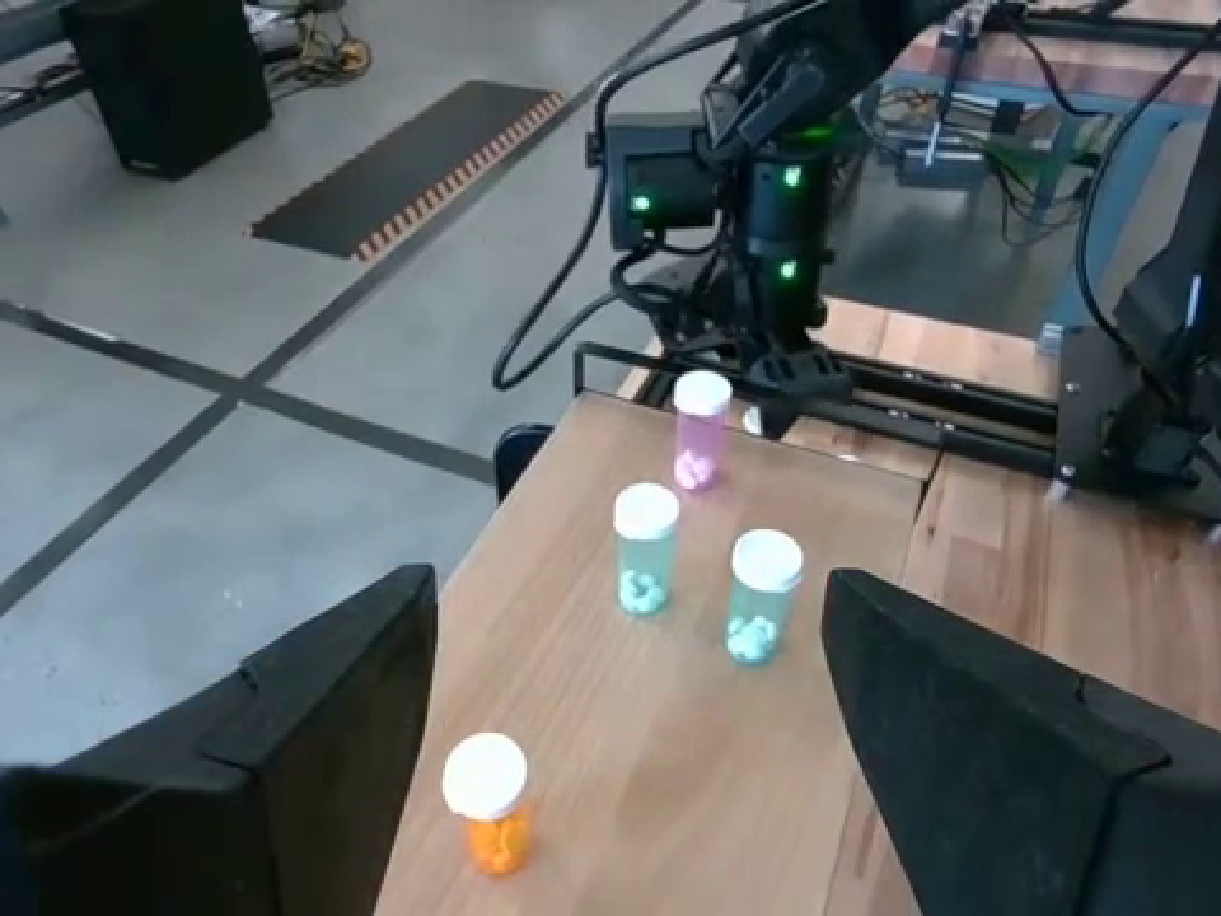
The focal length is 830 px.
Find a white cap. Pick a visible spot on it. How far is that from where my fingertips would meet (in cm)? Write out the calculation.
Where the fingertips would meet: pixel (648, 608), depth ~ 11.0 cm
White cap: pixel (484, 767), depth ~ 26.2 cm
Forward = object depth - fingertip depth = 26.2 - 11.0 = 15.2 cm
Right of the fingertips ~ -3.8 cm
Down from the fingertips ~ 7.7 cm
Distance = sqrt(forward**2 + right**2 + down**2) = sqrt(15.2**2 + (-3.8)**2 + 7.7**2) = 17.5 cm
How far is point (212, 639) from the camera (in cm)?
150.7
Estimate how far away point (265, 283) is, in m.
2.38
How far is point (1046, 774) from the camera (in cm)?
6.7
